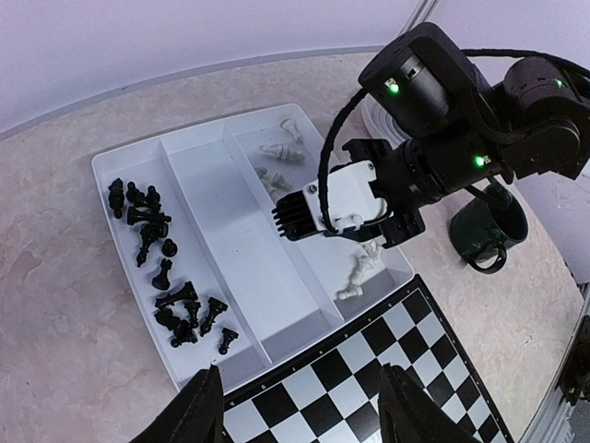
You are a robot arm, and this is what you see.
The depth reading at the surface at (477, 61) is 580 mm.
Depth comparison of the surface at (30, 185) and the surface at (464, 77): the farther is the surface at (30, 185).
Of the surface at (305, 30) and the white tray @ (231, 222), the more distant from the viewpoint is the surface at (305, 30).
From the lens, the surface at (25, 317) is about 229 mm away.
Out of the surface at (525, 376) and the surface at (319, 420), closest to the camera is the surface at (319, 420).
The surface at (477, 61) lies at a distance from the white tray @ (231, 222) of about 633 mm.
